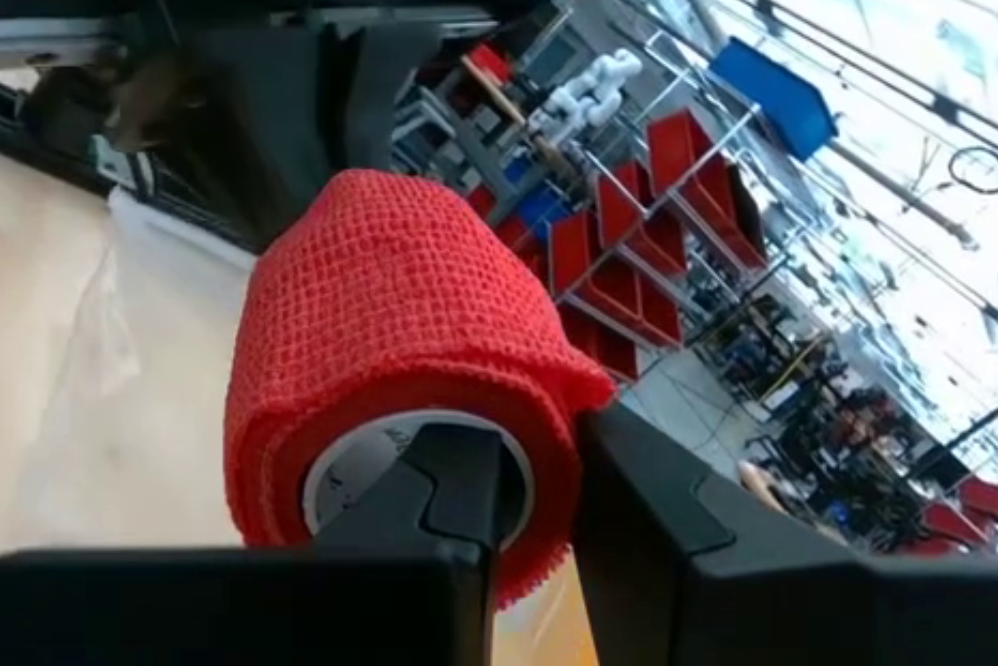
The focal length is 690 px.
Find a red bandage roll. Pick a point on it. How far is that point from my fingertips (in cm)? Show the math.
Where the fingertips would meet: pixel (534, 402), depth ≈ 10.9 cm
Red bandage roll: pixel (399, 326), depth ≈ 8.6 cm
Forward = object depth - fingertip depth = 8.6 - 10.9 = -2.3 cm
Right of the fingertips ≈ -1.9 cm
Down from the fingertips ≈ -1.3 cm
Straight-line distance = √(forward² + right² + down²) = √((-2.3)² + (-1.9)² + (-1.3)²) = 3.3 cm
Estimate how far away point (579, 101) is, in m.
3.447
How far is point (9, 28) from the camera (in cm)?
12.7
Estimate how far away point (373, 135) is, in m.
0.173
